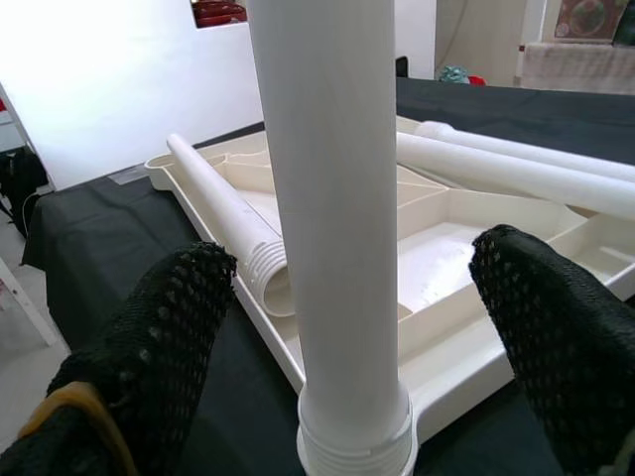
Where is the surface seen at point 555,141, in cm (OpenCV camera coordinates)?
(28.3, -10.6, 47.2)

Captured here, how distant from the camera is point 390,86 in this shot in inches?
4.00

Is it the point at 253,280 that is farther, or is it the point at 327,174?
the point at 253,280

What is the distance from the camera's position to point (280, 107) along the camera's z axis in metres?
0.101

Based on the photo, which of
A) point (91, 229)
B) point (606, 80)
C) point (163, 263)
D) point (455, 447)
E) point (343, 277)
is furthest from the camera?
point (606, 80)

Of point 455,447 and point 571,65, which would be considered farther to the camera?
point 571,65

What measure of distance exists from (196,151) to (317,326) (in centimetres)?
41.2

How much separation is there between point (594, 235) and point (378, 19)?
0.272 metres

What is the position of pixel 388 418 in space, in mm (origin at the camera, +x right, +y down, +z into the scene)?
(25, 68, 140)

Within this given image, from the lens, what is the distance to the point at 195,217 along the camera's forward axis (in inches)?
14.33

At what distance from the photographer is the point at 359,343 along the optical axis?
12.8cm

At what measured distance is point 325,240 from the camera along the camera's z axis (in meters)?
0.114

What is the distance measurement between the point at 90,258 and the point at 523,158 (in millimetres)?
408

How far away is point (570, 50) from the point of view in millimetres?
978

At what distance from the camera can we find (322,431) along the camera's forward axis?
142 mm

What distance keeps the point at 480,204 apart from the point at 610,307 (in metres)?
0.285

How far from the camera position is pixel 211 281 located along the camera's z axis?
3.57 inches

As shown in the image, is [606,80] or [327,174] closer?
[327,174]

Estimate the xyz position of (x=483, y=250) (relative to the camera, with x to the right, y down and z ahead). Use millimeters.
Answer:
(40, 5, 95)

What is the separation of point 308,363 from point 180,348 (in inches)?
3.00

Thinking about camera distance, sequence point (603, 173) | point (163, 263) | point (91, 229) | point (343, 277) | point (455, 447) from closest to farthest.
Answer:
1. point (163, 263)
2. point (343, 277)
3. point (455, 447)
4. point (603, 173)
5. point (91, 229)

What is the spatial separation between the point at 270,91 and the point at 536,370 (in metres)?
0.086

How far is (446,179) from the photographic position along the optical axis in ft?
1.275
